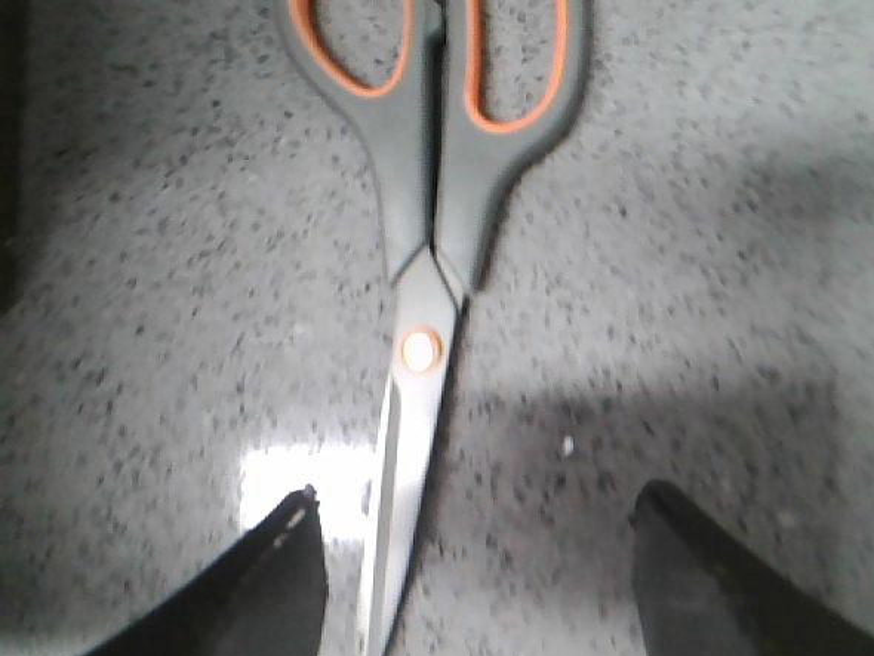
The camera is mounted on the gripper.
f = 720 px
You're looking through the wrist camera. How would you move to aim straight at the scissors at pixel (422, 221)? Answer: 1.4 centimeters to the left, 3.6 centimeters up.
Please estimate how far the scissors at pixel (422, 221) lies ahead of the gripper tips along its pointing axis. Answer: 8.0 centimeters.
